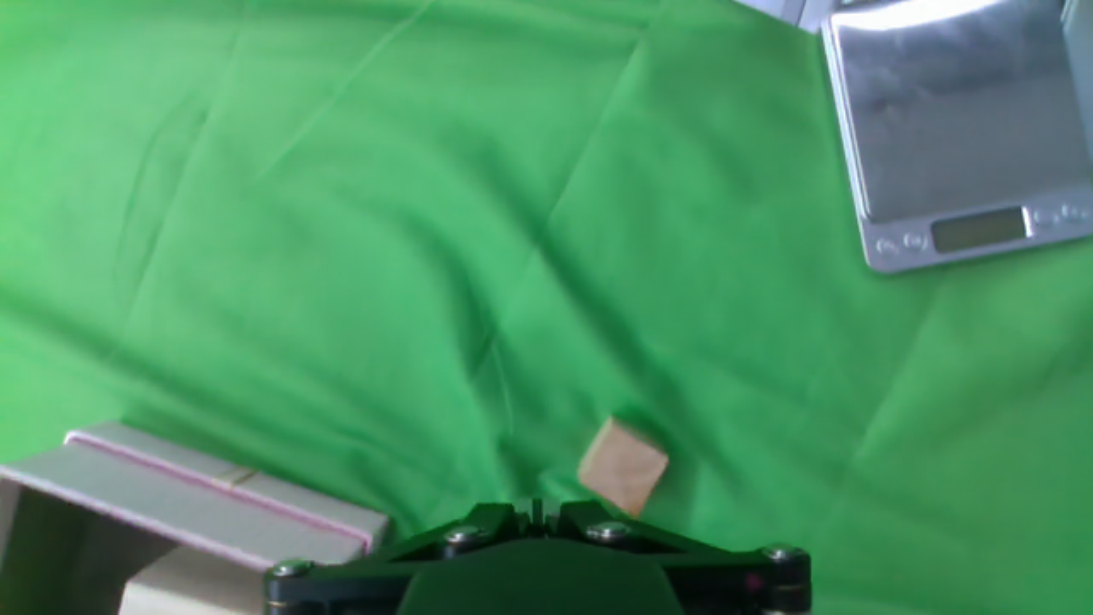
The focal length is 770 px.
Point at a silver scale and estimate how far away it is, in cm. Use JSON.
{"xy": [962, 74], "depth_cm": 35.8}
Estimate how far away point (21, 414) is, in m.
0.394
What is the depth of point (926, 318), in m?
0.368
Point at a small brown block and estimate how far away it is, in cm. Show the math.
Position in the image: (624, 463)
Endpoints: (591, 447), (653, 486)
Apparent size = √((653 - 591)² + (486 - 447)²) = 73 px
Actual size ≈ 3.3 cm
Distance = focal length · actual size / apparent size = 770 · 3.3 / 73 = 34.8 cm
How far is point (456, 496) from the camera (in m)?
0.381
